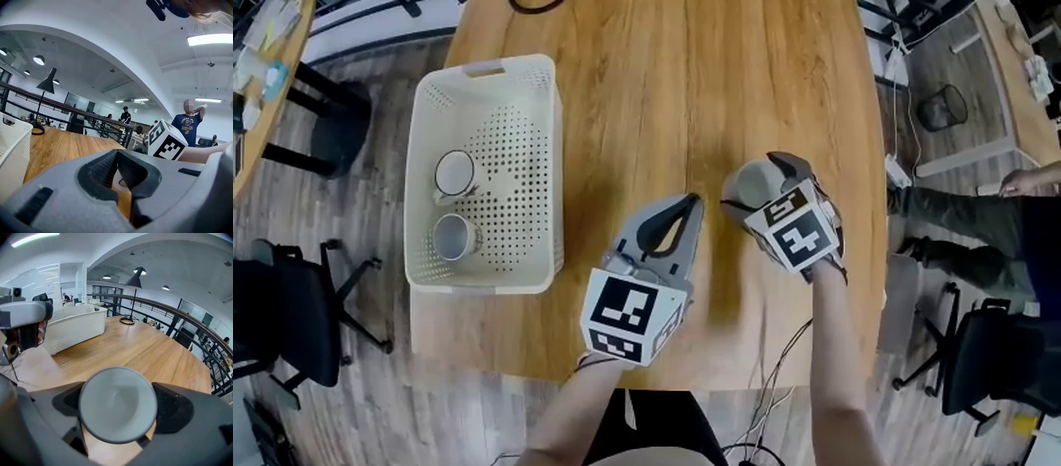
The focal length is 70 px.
[request] What's the distance from my viewpoint to the table located at (x=152, y=353) in cm? No need to be exact.
[reply] Around 32 centimetres
[request] i need the depth for the basket located at (x=77, y=326)
In cm, please. No need to be exact.
[reply] Around 26 centimetres
[request] If I'm looking through this camera, how far away is point (x=102, y=303) in cm? No need to be exact.
[reply] Around 138 centimetres
[request] Check whether the distance from the camera to point (x=81, y=349) exceeds 60 centimetres.
[reply] No
[request] what is distance of point (x=133, y=351) to the camera
In cm, please. No need to be exact.
[reply] Around 32 centimetres
[request] How much greater is the camera distance to point (x=126, y=300) than to point (x=80, y=332) in cm? No need to be exact.
[reply] Around 624 centimetres
